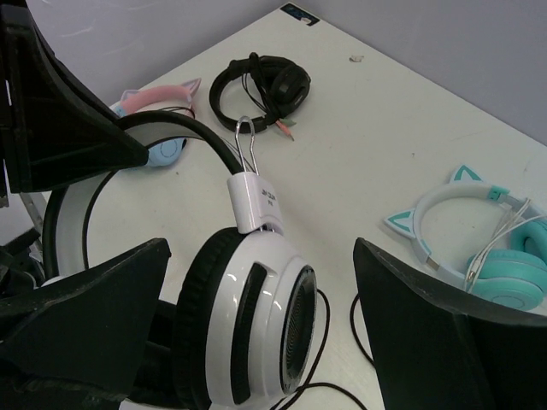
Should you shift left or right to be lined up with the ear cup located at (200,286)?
Looks like left.

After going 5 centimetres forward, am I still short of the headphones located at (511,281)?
yes

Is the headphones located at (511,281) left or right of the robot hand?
From what I can see, right.

